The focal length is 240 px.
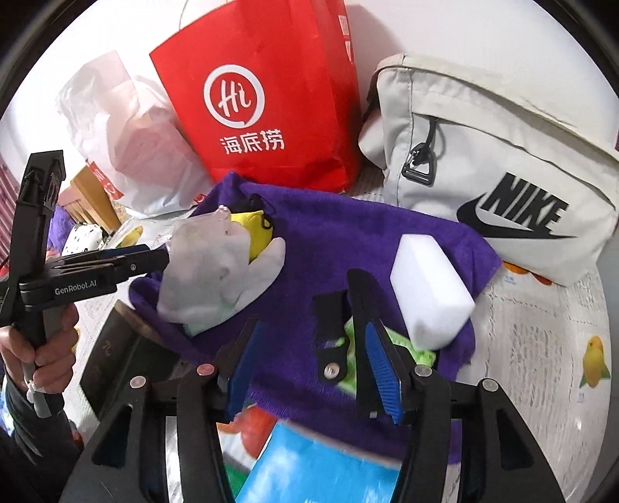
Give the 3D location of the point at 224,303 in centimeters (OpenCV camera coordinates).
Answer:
(-8.7, 3.9, 21.6)

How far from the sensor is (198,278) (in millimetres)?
208

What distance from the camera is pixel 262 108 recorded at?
0.21 metres

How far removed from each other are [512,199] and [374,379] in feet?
0.62

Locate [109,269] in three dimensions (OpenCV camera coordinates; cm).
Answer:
(-13.5, 0.4, 11.3)

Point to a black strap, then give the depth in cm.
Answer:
[333,321], 18.2 cm

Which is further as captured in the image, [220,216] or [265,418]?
[220,216]

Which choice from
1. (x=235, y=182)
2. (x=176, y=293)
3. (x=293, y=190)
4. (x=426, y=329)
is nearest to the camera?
(x=426, y=329)

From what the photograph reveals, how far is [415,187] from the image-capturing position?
0.673 ft

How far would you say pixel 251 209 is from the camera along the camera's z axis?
28.6cm

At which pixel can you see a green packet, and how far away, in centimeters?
(348, 348), 16.0 centimeters

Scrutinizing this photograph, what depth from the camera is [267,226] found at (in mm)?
265

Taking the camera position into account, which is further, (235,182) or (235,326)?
(235,182)

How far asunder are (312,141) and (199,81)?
162 mm

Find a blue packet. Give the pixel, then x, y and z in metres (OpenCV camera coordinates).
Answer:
(317, 464), at (0.002, 0.109, 0.094)

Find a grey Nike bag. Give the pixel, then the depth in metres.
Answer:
(495,174), 0.149 metres

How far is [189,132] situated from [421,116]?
301mm

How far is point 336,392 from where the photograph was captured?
161mm

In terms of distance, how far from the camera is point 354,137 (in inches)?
10.25

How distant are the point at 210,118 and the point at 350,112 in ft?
0.57

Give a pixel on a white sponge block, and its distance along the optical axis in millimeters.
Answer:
(430, 294), 142 millimeters

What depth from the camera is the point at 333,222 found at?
0.26 metres
